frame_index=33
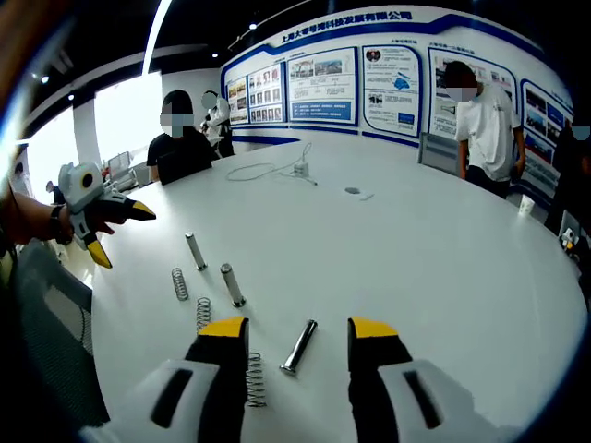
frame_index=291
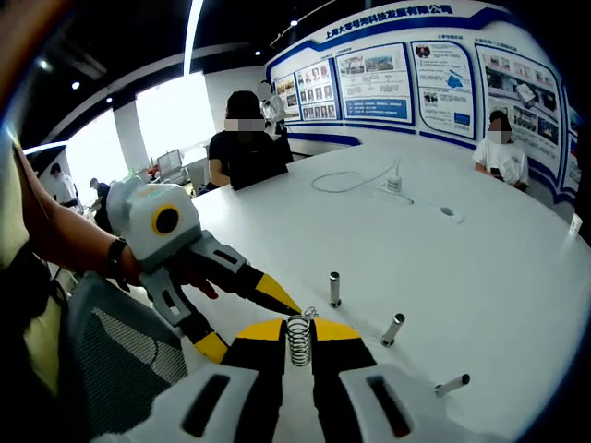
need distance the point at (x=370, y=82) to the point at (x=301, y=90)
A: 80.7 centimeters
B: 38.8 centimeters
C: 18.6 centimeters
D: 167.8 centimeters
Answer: D
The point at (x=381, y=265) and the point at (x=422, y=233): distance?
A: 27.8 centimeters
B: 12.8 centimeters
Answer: B
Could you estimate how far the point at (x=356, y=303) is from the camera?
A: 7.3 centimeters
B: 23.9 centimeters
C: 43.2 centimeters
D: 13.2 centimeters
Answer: B
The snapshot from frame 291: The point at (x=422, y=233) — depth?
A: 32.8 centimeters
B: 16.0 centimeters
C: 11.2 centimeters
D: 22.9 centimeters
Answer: A
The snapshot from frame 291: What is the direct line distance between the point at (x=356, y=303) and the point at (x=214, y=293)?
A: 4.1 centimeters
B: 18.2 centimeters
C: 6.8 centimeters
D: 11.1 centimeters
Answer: B
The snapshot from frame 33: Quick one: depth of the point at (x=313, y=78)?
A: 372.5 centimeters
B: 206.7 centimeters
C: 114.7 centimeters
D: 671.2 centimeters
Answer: B
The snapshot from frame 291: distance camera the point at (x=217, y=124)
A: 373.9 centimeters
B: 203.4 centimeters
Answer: A
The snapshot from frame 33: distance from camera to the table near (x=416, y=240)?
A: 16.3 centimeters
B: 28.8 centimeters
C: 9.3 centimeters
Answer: B
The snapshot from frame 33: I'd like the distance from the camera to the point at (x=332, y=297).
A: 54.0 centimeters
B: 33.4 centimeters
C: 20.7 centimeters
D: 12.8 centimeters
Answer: C
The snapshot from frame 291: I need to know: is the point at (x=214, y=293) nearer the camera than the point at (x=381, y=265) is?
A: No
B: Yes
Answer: B
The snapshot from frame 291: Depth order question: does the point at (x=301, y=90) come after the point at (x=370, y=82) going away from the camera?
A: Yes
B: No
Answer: A
